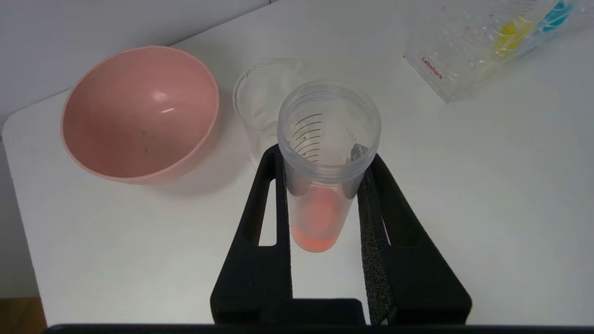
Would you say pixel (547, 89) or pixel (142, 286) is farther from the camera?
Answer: Pixel (547, 89) is the farther one.
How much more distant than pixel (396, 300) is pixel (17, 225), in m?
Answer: About 0.485 m.
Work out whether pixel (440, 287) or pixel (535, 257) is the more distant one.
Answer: It would be pixel (535, 257).
